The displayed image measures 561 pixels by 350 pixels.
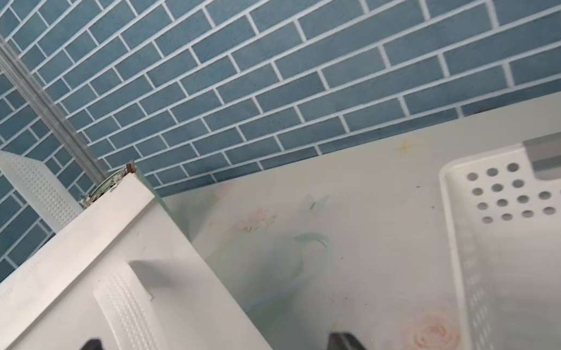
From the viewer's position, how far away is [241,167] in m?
0.772

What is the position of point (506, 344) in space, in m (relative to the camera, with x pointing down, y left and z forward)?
(0.120, -0.168, 0.331)

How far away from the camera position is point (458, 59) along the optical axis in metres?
0.532

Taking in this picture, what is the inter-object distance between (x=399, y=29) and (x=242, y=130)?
31.6 centimetres

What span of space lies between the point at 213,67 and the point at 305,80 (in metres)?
0.166

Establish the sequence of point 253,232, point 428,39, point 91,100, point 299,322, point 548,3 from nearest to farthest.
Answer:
point 299,322 → point 548,3 → point 428,39 → point 253,232 → point 91,100

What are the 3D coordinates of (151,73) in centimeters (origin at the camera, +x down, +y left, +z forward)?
(-18.8, 25.7, 68.0)

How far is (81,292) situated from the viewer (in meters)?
0.220

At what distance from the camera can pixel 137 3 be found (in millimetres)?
590

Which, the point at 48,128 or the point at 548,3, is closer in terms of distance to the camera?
the point at 548,3

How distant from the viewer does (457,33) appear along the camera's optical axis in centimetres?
51.1

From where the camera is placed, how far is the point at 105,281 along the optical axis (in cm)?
21.8

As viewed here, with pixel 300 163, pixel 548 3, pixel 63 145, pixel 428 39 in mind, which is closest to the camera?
pixel 548 3

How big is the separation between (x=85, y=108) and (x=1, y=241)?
323mm

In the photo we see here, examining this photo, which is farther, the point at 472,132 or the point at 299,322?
the point at 472,132

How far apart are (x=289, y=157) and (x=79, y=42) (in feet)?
1.586

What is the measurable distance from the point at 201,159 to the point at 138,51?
0.838ft

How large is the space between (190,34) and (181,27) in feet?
0.065

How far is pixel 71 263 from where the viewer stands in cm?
21.6

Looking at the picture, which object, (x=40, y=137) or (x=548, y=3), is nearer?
(x=548, y=3)

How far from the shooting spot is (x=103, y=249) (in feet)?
0.739

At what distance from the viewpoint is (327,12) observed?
534mm

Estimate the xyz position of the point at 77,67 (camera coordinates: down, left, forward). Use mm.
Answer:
(-219, 444, 716)
